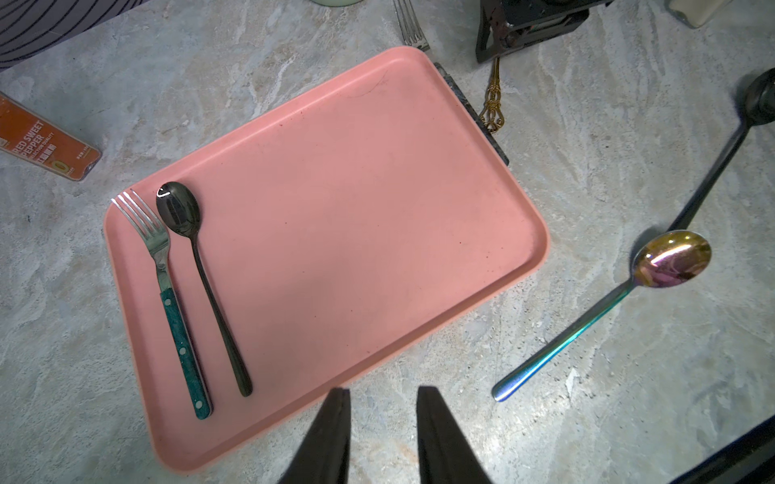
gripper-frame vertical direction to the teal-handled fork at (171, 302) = down
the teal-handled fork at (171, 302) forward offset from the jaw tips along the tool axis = 0.142 m
